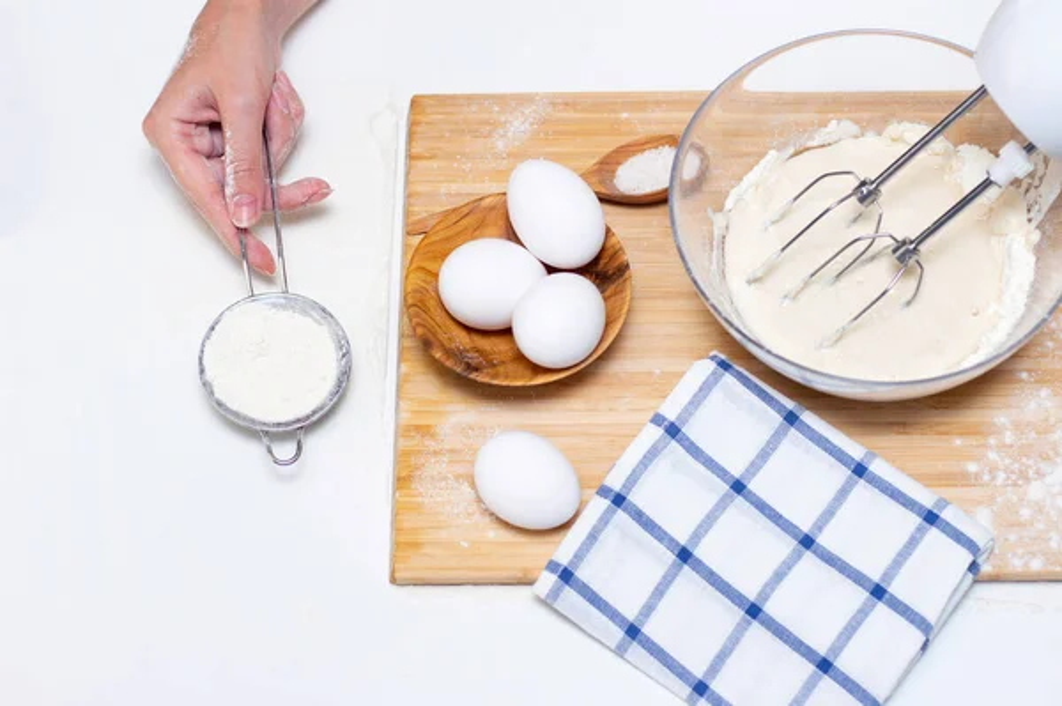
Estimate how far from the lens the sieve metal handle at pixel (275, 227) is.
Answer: 103.9 cm
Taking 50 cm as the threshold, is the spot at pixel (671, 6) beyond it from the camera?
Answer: yes
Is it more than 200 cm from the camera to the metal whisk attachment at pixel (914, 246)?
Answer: no
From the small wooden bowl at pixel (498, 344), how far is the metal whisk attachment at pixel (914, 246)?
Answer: 21.8 cm
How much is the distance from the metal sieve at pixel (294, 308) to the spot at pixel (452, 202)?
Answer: 10.8 cm
